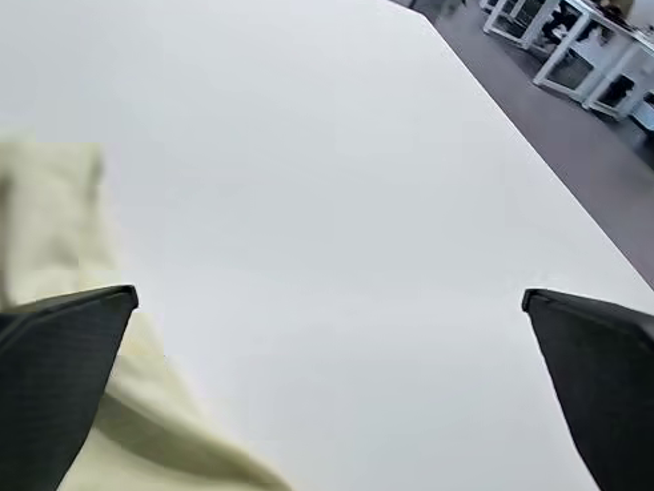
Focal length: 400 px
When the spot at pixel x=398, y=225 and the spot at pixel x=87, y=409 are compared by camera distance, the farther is the spot at pixel x=398, y=225.
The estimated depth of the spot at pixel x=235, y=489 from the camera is 143 millimeters.
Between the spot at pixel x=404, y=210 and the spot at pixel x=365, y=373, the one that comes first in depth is the spot at pixel x=365, y=373.
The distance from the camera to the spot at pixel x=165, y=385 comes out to 158 millimeters.
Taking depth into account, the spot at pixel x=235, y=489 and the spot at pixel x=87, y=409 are 85 millimeters apart.
